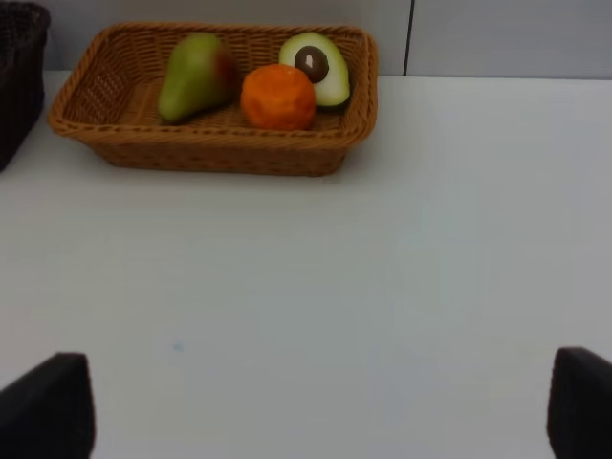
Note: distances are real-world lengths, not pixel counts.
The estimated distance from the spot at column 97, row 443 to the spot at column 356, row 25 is 0.476 meters.
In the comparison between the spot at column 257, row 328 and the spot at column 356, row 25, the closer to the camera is the spot at column 257, row 328.
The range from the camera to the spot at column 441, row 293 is 0.462 meters.
